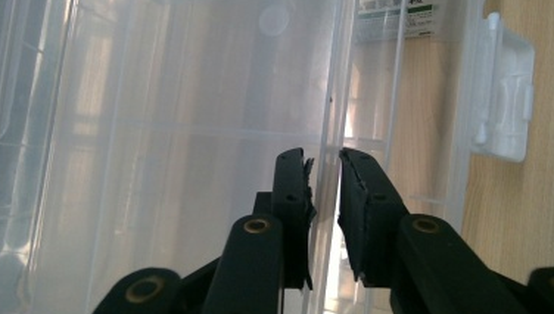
- Camera distance of pixel <516, 243>? (in inches) Answer in JSON.
- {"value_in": 8.3}
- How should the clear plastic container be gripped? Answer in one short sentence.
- Grip its edge gently, because thin plastic can crack or flex if squeezed hard.
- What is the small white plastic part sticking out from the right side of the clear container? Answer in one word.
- Latch
- I'm checking: pixel <410, 267> further than 5.5 inches from the camera? Answer in JSON.
- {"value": false}
- Which is nearer to us in this shot, pixel <414, 127> or the latch at <504, 98>? Answer in JSON.
- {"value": "latch at <504, 98>"}
- I want to know how far pixel <367, 238> is from the camera. (in inches) Answer in JSON.
- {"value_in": 3.0}
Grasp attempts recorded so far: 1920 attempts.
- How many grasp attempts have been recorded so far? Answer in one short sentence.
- So far, 1920 grasp attempts have been recorded.
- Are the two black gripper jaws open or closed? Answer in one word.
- Open
